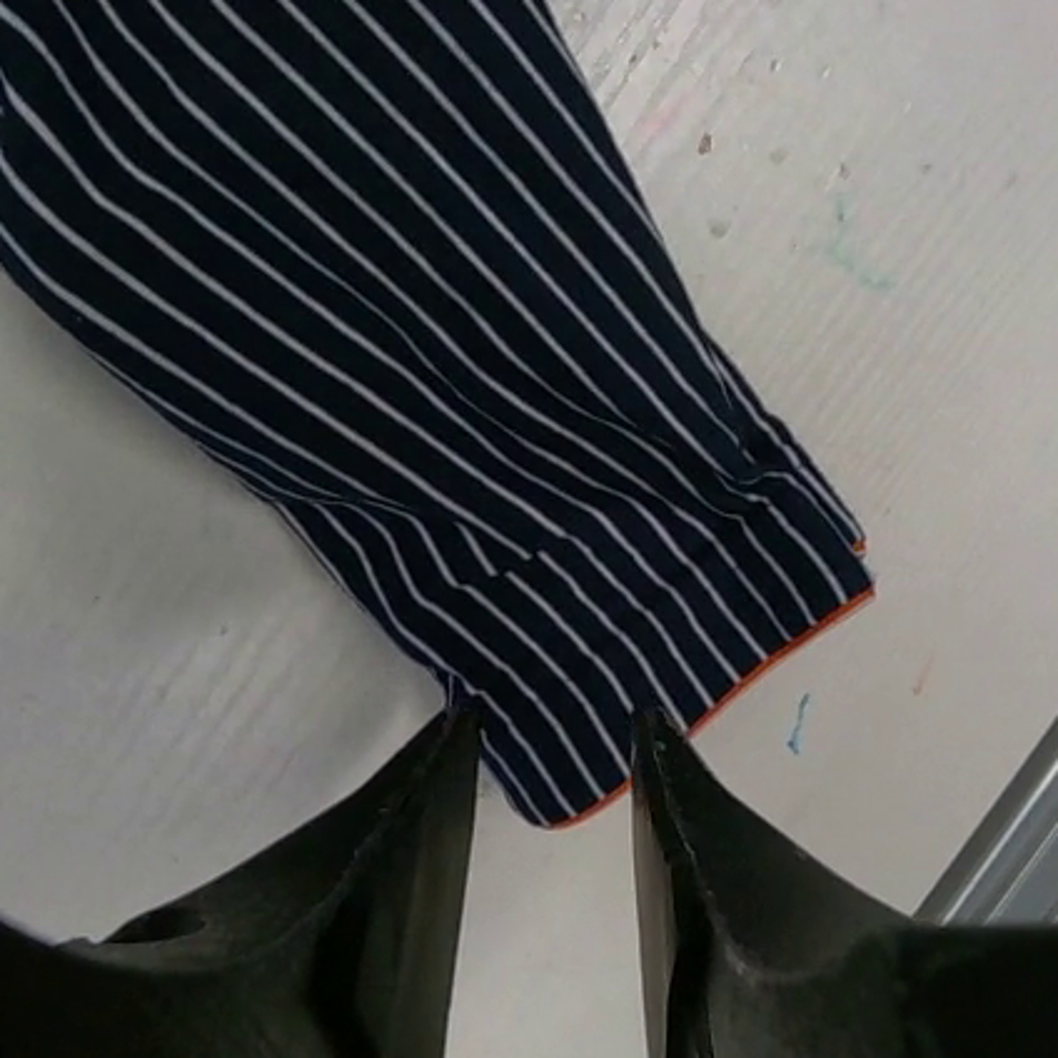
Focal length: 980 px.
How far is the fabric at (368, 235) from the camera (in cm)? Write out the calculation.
Real size ≈ 8.3 cm
Edges: (175, 422), (565, 47)
Size in pixels = √((565 − 175)² + (422 − 47)²) = 541 px
Distance = focal length × real size / size in pixels = 980 × 8.3 / 541 = 15.0 cm
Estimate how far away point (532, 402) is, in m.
0.16
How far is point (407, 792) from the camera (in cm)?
10.4
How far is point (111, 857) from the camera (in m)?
0.18
